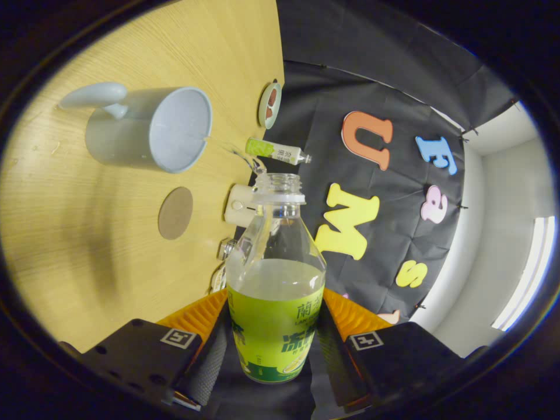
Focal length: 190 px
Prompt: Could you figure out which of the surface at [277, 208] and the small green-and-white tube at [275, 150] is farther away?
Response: The small green-and-white tube at [275, 150] is the more distant one.

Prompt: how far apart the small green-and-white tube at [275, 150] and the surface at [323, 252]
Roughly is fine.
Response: Around 23 in.

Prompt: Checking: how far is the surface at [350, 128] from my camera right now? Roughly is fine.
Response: Looks like 31 in.

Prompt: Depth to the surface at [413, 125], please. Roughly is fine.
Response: It's 31 in away.

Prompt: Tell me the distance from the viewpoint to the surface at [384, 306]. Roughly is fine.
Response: I'd say 36 in.

